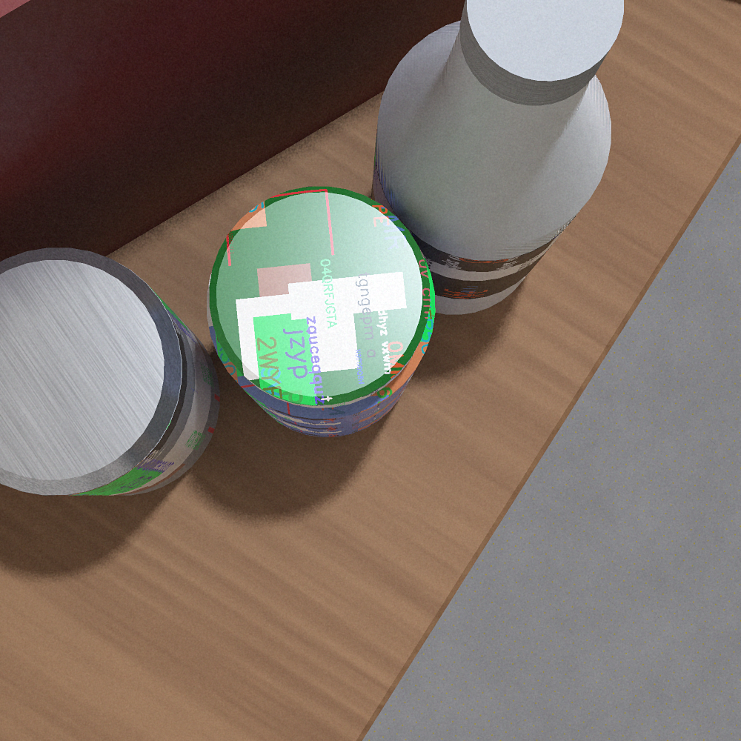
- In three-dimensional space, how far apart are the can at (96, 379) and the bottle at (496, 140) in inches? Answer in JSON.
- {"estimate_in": 5.0}
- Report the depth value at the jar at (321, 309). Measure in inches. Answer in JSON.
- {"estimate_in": 13.8}
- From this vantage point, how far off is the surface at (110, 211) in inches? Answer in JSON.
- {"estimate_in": 17.6}
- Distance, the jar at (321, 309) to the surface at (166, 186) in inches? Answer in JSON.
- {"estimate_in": 5.0}
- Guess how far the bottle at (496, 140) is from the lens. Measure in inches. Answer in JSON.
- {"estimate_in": 12.3}
